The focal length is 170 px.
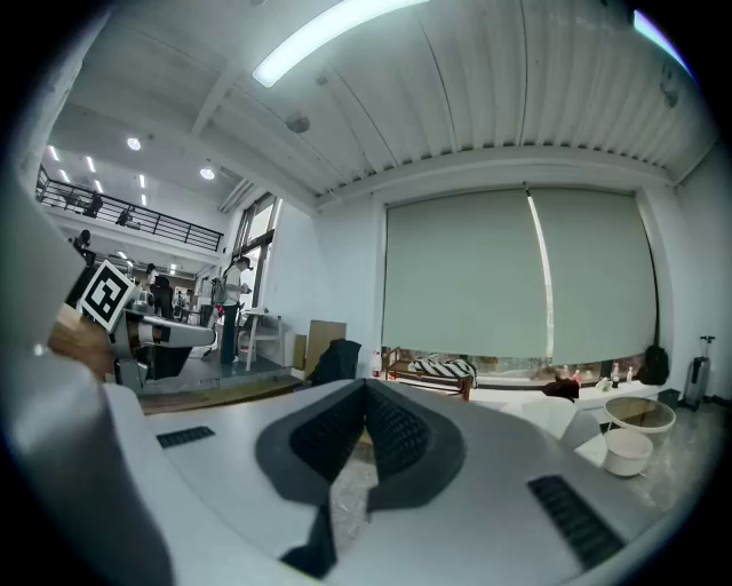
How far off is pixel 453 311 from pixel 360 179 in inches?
81.14

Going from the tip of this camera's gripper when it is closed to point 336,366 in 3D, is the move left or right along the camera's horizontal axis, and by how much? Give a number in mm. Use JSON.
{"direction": "left", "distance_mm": 279}

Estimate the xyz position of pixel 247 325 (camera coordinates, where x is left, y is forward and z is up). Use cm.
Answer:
(199.7, 246.2, -53.0)

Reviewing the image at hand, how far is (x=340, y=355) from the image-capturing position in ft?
4.936

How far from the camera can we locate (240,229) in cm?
519.0

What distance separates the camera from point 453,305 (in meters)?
1.636

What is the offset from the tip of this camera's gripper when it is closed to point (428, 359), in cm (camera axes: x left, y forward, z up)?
(-51.1, 125.9, -51.3)

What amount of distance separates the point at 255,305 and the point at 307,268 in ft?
7.201

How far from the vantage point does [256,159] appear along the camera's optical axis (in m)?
1.584

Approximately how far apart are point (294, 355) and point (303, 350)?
0.654 feet

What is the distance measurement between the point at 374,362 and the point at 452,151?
2.515 metres

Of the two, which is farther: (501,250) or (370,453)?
(501,250)

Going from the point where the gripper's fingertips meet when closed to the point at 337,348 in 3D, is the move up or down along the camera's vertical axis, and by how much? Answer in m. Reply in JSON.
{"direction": "down", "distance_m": 0.468}

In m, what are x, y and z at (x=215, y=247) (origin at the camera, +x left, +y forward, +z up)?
(5.966, 5.258, 1.776)

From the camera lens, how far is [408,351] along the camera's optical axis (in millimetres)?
2075

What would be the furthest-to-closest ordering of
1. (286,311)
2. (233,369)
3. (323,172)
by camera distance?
(286,311) > (323,172) > (233,369)

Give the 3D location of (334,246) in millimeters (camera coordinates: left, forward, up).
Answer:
(468, 2262, 635)

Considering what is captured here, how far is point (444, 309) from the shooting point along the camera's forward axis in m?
1.673

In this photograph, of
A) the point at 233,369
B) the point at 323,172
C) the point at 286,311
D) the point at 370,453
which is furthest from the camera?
the point at 286,311

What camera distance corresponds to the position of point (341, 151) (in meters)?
1.639

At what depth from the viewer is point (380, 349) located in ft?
6.344

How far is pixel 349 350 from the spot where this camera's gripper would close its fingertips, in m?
1.504

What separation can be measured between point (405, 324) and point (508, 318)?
41.22 inches

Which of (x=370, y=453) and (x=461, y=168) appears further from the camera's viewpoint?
(x=461, y=168)

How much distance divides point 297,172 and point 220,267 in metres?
5.310

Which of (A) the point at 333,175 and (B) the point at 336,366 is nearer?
(B) the point at 336,366

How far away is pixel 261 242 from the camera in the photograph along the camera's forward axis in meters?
3.903
